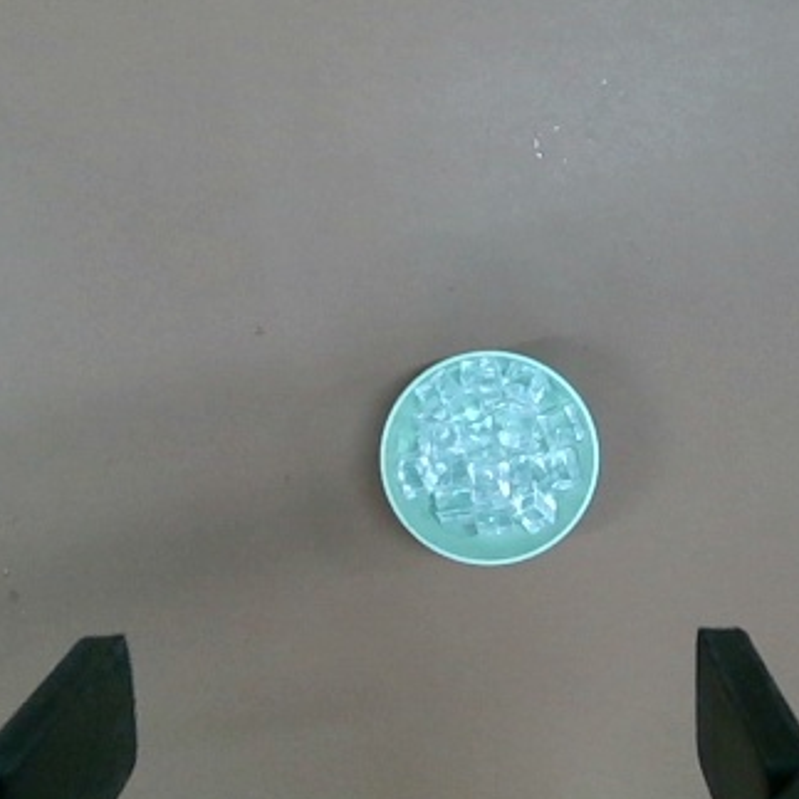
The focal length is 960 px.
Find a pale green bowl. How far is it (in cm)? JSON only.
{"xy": [493, 458], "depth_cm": 60.6}
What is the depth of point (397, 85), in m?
0.617
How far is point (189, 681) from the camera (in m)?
0.654
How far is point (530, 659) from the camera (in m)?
0.652
